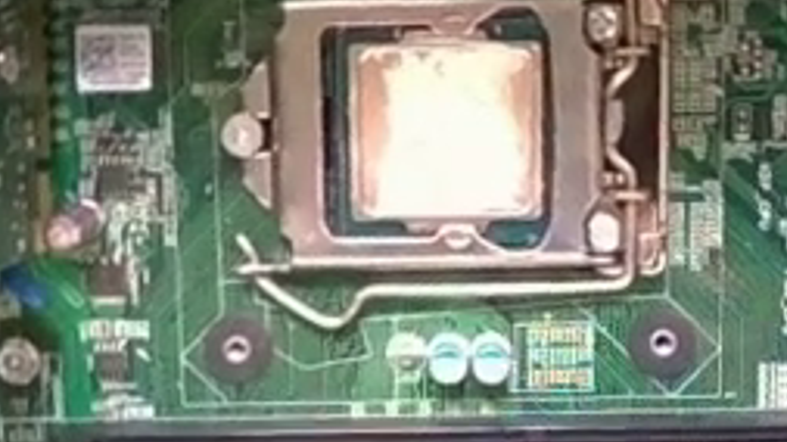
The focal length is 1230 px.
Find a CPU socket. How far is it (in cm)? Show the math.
Pixel: (421, 135)
Edges: (242, 167), (665, 143)
Size in the image = sqrt((665 - 242)^2 + (167 - 143)^2) = 424 px
Physical size ≈ 7.3 cm
Depth = focal length * physical size / size in the image = 1230 * 7.3 / 424 = 21.2 cm
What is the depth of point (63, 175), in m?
0.214
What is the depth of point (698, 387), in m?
0.218
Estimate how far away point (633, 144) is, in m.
0.211
